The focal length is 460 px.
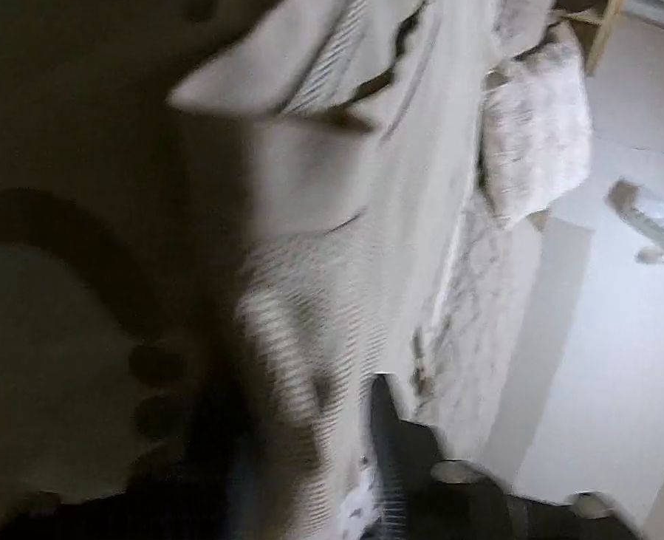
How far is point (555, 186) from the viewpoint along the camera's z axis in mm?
957

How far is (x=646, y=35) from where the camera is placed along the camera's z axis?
4.102ft

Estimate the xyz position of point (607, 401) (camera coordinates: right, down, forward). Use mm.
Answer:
(936, 443, 1299)

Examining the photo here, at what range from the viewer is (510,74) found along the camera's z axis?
82.2 centimetres

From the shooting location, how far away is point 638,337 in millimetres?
1273

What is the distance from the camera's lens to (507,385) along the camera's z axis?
141.1 centimetres

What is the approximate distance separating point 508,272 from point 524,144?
0.317 m

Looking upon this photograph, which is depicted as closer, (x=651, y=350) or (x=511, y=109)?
(x=511, y=109)

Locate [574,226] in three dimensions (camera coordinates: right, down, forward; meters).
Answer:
(0.807, -0.143, 1.359)

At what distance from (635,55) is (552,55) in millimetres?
823

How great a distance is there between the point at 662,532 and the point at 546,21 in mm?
1603

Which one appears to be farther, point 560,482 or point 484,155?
point 560,482

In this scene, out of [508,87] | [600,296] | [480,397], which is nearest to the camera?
[508,87]

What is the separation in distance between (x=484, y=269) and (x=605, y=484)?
3.358ft

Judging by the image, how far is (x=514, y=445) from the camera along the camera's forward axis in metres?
1.392

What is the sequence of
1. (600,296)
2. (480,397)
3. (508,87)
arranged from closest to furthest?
(508,87), (480,397), (600,296)

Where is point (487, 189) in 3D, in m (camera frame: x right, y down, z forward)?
(0.341, -0.175, 0.948)

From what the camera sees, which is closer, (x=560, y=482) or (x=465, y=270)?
(x=465, y=270)

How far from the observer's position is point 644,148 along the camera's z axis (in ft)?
4.183

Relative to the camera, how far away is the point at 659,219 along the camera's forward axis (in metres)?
1.180

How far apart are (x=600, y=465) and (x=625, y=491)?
0.166 metres

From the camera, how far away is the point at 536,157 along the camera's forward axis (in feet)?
2.919

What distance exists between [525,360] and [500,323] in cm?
44.4
